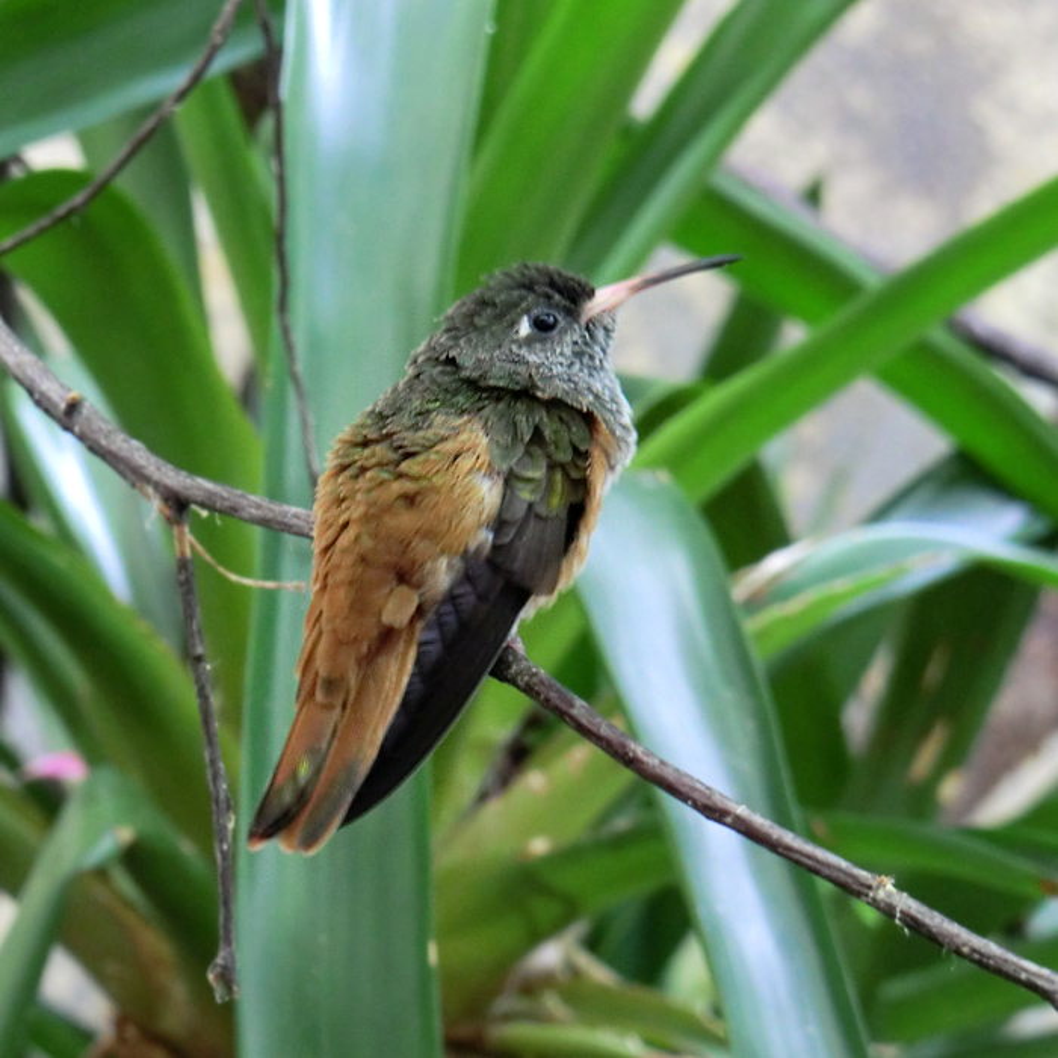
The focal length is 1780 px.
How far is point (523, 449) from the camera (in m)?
0.218
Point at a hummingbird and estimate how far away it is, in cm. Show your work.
Location: (449, 532)
Opposite edges: (286, 845), (581, 278)
Size in the image = sqrt((581 - 286)^2 + (845 - 278)^2) = 639 px
Real size: about 7.5 cm
Depth = focal length * real size / size in the image = 1780 * 7.5 / 639 = 20.9 cm
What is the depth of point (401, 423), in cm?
21.6
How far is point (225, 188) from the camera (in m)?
0.259
